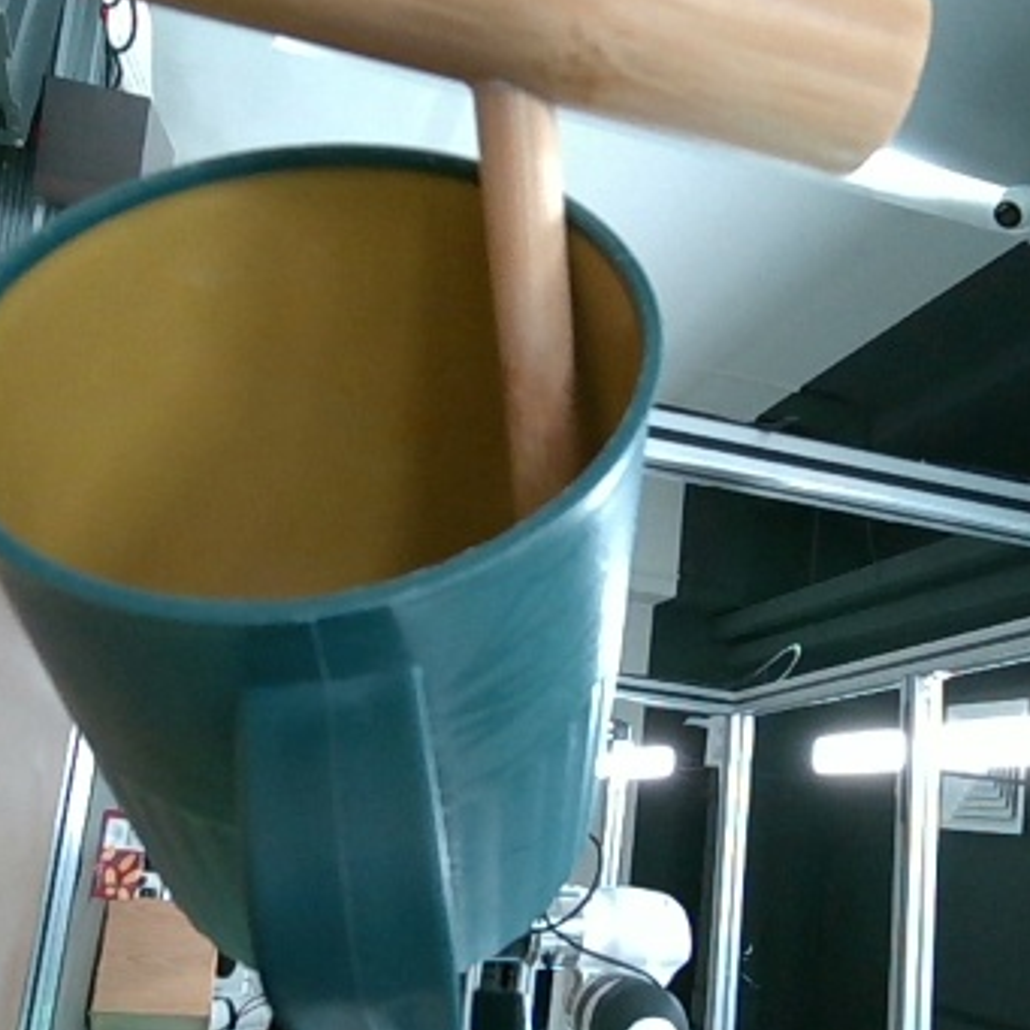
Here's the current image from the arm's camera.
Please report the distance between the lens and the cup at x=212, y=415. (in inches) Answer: 6.4 in
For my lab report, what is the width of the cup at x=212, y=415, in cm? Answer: 6.3 cm
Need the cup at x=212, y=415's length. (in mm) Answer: 100 mm
